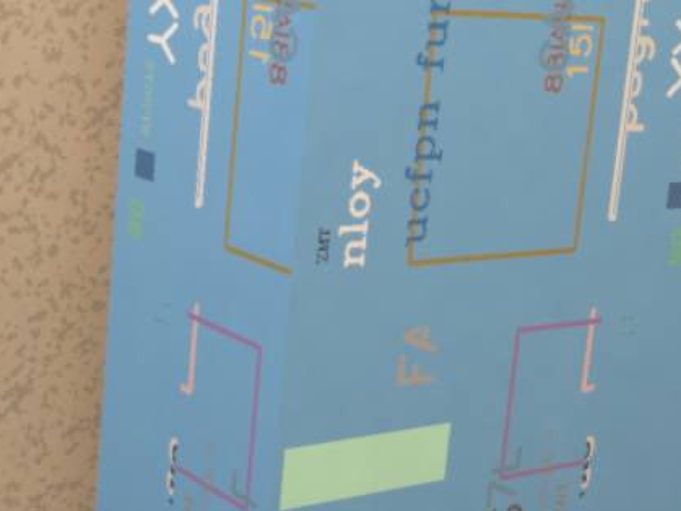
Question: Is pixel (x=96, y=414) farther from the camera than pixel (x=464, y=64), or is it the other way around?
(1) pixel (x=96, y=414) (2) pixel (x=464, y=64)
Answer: (1)

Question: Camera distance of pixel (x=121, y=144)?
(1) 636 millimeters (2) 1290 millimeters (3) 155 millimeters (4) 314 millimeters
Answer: (4)

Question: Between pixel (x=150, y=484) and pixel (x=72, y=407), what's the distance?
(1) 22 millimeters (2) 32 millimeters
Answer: (2)

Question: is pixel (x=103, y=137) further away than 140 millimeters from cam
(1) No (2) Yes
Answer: (2)

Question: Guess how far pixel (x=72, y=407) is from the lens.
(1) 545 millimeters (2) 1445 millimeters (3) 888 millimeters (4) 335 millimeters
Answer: (4)

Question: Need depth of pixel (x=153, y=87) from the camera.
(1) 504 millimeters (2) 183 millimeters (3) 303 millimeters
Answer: (3)

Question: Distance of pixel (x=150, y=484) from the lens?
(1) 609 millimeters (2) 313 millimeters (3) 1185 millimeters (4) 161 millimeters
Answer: (2)

